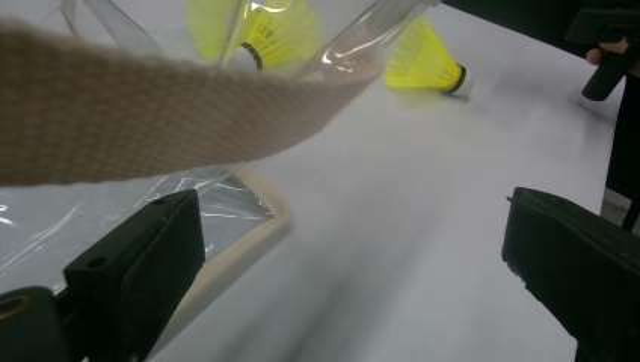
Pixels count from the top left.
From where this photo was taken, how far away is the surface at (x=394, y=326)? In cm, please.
approx. 15.5 centimeters
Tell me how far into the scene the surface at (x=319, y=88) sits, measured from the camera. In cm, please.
approx. 6.5 centimeters
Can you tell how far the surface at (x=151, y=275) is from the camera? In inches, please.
approx. 2.7 inches
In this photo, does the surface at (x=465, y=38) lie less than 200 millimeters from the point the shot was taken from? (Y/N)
N
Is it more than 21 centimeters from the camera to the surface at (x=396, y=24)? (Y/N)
N
